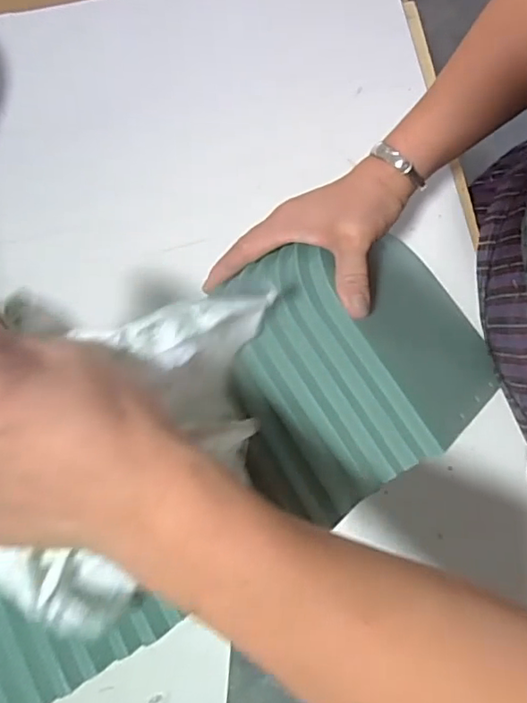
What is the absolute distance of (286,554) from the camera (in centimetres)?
22.7

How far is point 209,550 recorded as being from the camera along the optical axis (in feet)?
0.736

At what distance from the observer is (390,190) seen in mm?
348

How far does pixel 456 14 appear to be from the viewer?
144.4cm

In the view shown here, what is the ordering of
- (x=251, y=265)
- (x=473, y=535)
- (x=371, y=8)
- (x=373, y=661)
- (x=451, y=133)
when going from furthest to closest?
(x=371, y=8), (x=473, y=535), (x=251, y=265), (x=451, y=133), (x=373, y=661)

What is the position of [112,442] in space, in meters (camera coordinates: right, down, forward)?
(-0.054, 0.029, 0.224)

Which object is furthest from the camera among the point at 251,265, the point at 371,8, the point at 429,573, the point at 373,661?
the point at 371,8

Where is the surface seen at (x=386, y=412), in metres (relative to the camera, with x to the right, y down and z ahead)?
(0.078, 0.033, 0.343)

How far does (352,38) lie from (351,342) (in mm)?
350

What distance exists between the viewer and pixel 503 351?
0.378 m

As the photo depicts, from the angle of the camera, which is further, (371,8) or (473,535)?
(371,8)

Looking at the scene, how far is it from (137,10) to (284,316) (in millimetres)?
400

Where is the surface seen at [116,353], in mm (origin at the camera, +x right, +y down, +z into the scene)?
(-65, -4, 268)

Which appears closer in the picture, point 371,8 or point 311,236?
point 311,236

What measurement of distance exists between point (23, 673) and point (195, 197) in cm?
37.7

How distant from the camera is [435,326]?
16.76 inches

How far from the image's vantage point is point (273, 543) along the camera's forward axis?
0.228 metres

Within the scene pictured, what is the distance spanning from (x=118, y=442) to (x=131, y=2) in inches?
19.79

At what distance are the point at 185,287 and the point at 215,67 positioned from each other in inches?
9.48

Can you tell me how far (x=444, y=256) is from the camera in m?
0.457

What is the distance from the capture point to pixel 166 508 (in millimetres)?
227

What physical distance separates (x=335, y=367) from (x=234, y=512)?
0.470 ft

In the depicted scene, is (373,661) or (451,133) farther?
(451,133)
